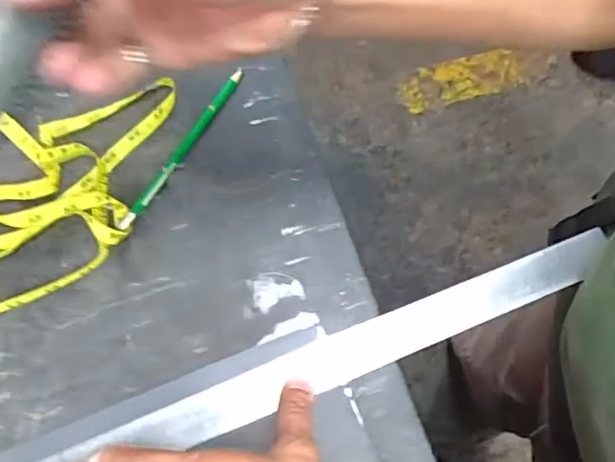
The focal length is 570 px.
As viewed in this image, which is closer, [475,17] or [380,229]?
[475,17]

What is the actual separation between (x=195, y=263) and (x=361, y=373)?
5.54 inches

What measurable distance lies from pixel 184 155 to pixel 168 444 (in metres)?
0.209

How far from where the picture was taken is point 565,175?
1.413m

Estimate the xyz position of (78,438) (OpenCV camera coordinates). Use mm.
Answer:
(-146, 133, 365)

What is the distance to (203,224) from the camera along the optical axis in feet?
1.399

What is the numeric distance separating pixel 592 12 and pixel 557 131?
1.241 meters

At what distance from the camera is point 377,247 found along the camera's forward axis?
136.3 centimetres

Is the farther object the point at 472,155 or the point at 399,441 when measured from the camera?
the point at 472,155

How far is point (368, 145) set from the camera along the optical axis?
1.465 metres

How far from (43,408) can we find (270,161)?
0.767 ft

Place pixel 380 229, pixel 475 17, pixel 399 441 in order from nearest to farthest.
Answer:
pixel 475 17 < pixel 399 441 < pixel 380 229

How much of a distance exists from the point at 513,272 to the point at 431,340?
81mm

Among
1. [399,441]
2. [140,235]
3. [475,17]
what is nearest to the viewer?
[475,17]

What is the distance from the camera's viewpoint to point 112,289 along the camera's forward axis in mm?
403

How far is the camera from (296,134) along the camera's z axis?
0.455 m

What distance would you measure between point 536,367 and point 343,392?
31.9 cm

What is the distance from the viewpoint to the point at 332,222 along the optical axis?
1.401ft

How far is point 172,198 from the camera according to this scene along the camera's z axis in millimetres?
431

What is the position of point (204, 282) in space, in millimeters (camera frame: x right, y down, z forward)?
(-74, 37, 407)

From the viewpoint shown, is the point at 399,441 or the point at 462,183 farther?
the point at 462,183

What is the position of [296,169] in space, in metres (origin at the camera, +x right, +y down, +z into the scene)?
(-0.008, -0.047, 0.443)

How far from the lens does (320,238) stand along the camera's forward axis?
0.421 m
